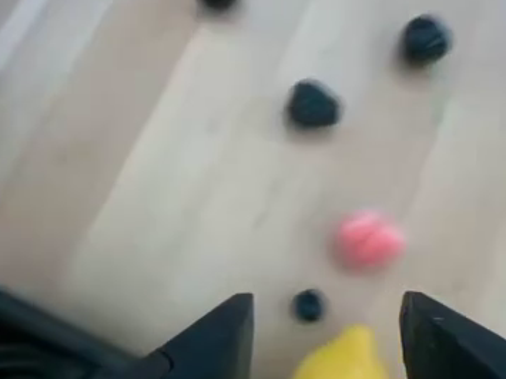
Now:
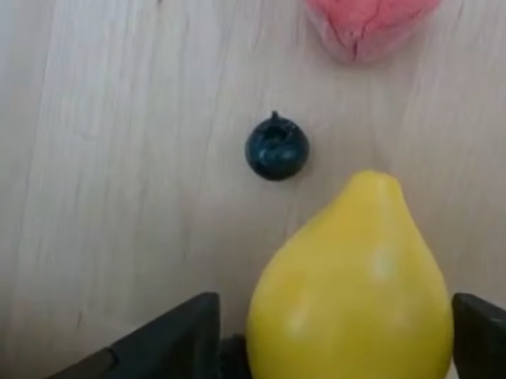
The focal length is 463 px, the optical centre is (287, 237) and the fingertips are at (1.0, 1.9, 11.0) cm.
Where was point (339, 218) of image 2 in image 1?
[343, 346]
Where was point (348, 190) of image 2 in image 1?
[348, 333]
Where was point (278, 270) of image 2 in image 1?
[308, 367]
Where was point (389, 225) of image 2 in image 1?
[366, 354]
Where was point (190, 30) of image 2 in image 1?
[274, 239]
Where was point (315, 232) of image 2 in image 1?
[325, 355]
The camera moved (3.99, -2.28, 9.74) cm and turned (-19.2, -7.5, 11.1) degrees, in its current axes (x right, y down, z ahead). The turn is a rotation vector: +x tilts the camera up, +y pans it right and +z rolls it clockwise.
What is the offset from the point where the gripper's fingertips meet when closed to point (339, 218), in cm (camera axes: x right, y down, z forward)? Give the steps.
Match in image 1: (343, 346)
Lens distortion: small
Without the rotation = (343, 346) rotated by (19.2, 7.5, -11.1) degrees = (410, 171)
Shift in x = 410 - 339 = 71 px
Pixels from centre = 410 - 287 = 123 px
Depth = (focal length · move right - pixels from centre · move ahead) / shift = (463 · 3.99 - 123 · 9.74) / 71 = (1847.37 - 1198.02) / 71 = 649.35 / 71 = 9.1 cm
Right of the camera = (x - centre x) · depth / focal length = (339 - 287) · 9.1 / 463 = 1.0 cm
Down from the camera = (y - centre y) · depth / focal length = (218 - 237) · 9.1 / 463 = -0.4 cm
Offset = (right, down, depth) - fingertips = (1.0, -0.4, 9.1) - (1.0, 1.9, 11.0) = (0.0, -2.3, -1.9) cm
If I closed now, would that point be between the fingertips? no
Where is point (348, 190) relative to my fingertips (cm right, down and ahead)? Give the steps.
Match in image 1: (348, 333)
Lens distortion: small
Without the rotation = (348, 333) rotated by (19.2, 7.5, -11.1) degrees = (413, 157)
Shift in x = 413 - 348 = 65 px
Pixels from centre = 413 - 287 = 126 px
Depth = (focal length · move right - pixels from centre · move ahead) / shift = (463 · 3.99 - 126 · 9.74) / 65 = (1847.37 - 1227.24) / 65 = 620.13 / 65 = 9.5 cm
Right of the camera = (x - centre x) · depth / focal length = (348 - 287) · 9.5 / 463 = 1.3 cm
Down from the camera = (y - centre y) · depth / focal length = (190 - 237) · 9.5 / 463 = -1.0 cm
Offset = (right, down, depth) - fingertips = (1.3, -1.0, 9.5) - (1.0, 1.9, 11.0) = (0.3, -2.9, -1.5) cm
If I closed now, would that point be between the fingertips? no
